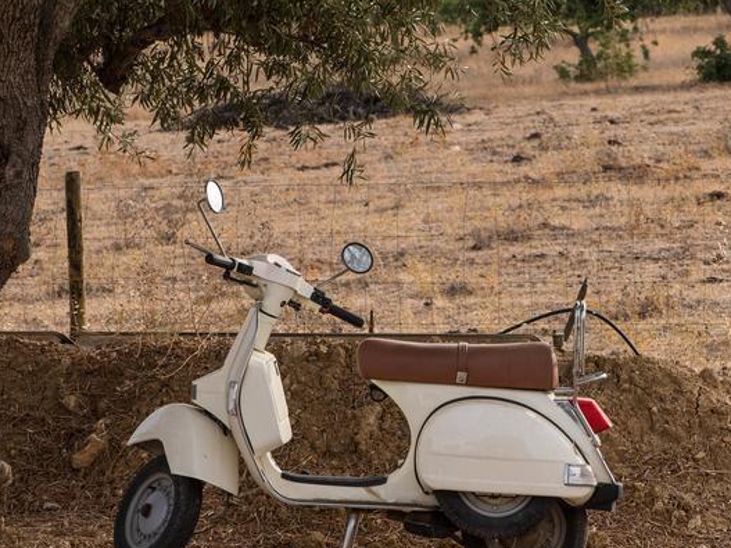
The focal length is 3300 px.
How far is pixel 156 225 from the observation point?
3649 centimetres

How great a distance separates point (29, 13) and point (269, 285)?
1.64 m

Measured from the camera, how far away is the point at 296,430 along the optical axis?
54.0ft

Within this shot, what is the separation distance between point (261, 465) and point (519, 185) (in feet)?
85.2

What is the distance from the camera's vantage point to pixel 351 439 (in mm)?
16352

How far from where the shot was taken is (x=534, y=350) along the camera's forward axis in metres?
13.8

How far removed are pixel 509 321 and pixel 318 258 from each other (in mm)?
6329

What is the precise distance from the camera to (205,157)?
48.2 meters

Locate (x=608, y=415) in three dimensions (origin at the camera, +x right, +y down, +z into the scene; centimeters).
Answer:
(121, 71, 1645)

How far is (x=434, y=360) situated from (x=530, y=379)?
409mm

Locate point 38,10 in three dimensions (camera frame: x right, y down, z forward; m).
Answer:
(-1.45, -1.16, 14.60)

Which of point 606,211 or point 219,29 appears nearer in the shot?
point 219,29

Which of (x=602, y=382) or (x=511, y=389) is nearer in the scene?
(x=511, y=389)

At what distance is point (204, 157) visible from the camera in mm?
48086

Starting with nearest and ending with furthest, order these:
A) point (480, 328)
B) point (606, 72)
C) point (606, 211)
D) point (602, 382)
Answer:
point (602, 382) < point (480, 328) < point (606, 211) < point (606, 72)

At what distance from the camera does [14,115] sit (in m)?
14.9

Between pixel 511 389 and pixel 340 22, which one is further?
pixel 340 22

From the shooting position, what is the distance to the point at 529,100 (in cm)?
6359

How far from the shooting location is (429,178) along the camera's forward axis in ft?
138

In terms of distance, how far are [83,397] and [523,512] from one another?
4710 millimetres

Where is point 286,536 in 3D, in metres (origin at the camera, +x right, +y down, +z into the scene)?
(-0.37, 1.23, 15.45)

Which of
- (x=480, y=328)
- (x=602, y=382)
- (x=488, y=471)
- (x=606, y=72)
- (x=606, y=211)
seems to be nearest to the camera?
(x=488, y=471)

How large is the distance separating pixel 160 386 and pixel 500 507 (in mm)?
4193
